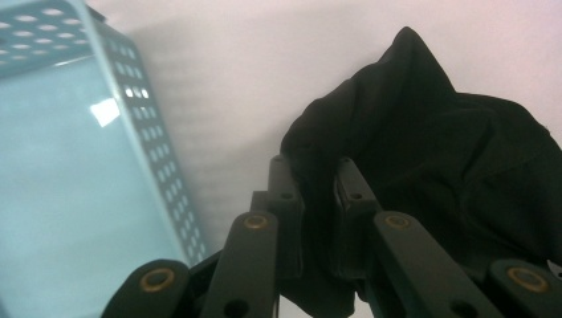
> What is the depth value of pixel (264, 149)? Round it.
Roughly 26 cm.
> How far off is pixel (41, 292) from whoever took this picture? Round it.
26 cm from the camera.
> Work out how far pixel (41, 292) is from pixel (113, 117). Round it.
Estimated: 18 cm.
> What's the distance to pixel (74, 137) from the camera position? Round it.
I'd say 24 cm.
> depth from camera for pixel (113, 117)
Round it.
I'd say 23 cm.
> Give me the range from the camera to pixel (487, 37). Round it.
Roughly 26 cm.
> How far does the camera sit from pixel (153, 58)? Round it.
Maybe 23 cm.
